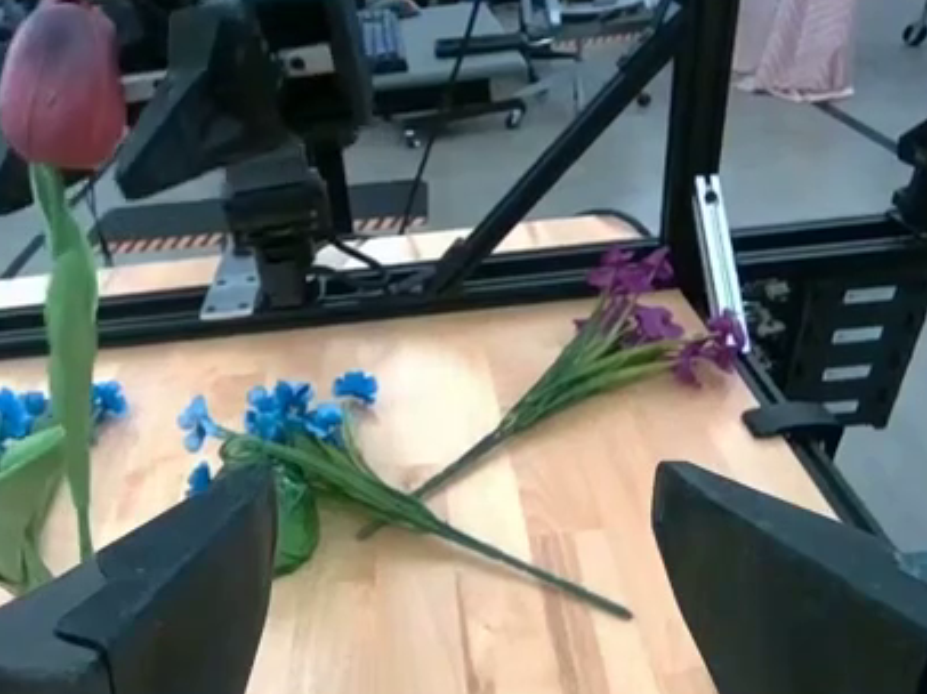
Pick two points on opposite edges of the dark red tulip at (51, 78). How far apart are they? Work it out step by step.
Real size ≈ 3.1 cm
Endpoints: (1, 78), (119, 78)
Size in pixels = 119 - 1 = 118 px
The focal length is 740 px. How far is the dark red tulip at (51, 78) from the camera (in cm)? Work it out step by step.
Depth = focal length · real size / size in pixels = 740 · 3.1 / 118 = 19.4 cm
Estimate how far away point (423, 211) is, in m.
3.012
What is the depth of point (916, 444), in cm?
162.8
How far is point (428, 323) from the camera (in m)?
0.682
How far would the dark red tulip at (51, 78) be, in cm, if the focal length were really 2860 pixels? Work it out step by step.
Depth = focal length · real size / size in pixels = 2860 · 3.1 / 118 = 75.1 cm
